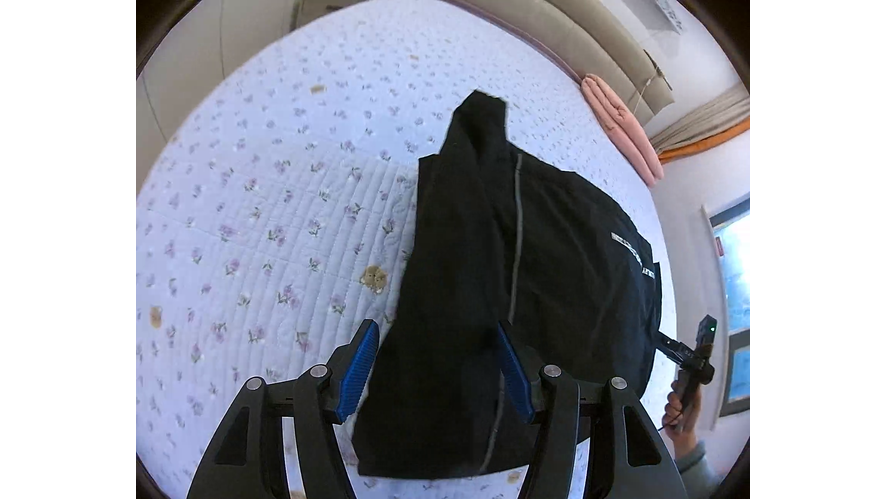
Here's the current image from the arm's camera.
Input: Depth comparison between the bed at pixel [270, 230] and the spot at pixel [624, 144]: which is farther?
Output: spot at pixel [624, 144]
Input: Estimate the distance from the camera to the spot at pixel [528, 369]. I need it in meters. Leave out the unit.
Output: 0.077
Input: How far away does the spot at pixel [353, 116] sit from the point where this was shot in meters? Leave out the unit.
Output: 0.273
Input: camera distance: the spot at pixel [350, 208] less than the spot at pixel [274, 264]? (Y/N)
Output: N.
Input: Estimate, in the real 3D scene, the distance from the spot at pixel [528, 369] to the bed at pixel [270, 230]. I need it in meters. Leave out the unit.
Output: 0.247
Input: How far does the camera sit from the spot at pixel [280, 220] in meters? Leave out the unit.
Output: 0.201
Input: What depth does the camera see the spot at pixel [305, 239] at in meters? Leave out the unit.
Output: 0.209
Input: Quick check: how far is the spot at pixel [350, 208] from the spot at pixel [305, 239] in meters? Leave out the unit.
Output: 0.060
